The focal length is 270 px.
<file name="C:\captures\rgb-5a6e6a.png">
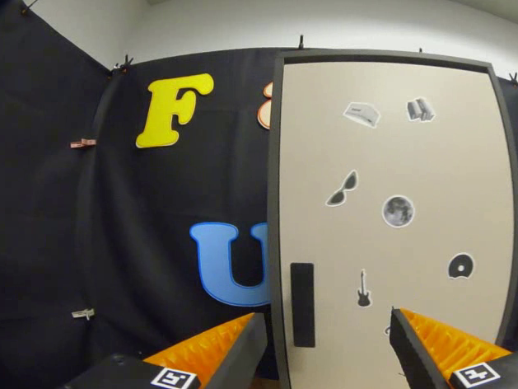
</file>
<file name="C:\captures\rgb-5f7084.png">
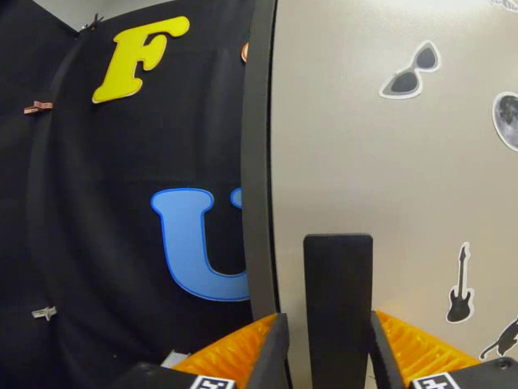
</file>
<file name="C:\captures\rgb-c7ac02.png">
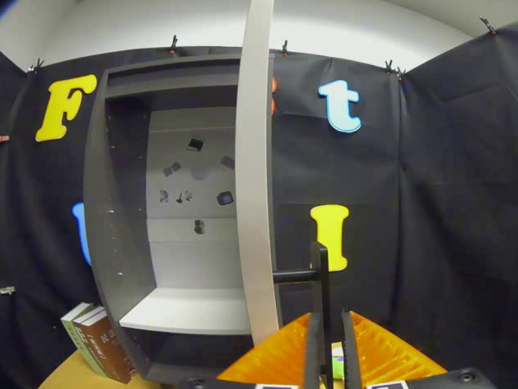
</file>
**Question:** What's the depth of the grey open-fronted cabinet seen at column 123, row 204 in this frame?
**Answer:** 64.9 centimetres

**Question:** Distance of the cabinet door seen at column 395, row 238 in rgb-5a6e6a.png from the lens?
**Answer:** 31.6 centimetres

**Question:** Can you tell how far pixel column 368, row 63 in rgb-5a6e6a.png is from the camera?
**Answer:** 34.5 centimetres

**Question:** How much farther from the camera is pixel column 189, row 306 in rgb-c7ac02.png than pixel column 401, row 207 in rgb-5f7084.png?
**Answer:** 51.6 centimetres

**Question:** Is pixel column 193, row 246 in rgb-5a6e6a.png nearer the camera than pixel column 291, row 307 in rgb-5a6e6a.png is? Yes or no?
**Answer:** no

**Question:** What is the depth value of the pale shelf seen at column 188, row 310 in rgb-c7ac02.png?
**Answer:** 62.4 centimetres

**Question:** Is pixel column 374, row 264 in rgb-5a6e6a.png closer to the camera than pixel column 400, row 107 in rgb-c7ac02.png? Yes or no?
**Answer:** yes

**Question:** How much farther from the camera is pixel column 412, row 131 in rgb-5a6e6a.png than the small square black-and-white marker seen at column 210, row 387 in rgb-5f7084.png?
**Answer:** 25.7 centimetres

